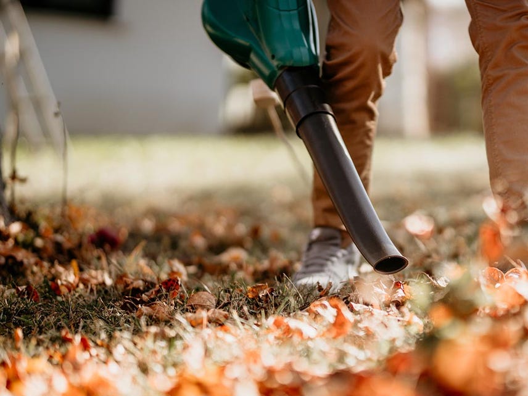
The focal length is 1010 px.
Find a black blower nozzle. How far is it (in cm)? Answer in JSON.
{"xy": [336, 166], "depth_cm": 206.1}
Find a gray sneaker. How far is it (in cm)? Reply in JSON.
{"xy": [327, 260], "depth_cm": 231.0}
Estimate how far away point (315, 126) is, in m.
2.11
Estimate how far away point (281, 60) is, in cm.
213.9
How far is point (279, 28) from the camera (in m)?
2.13
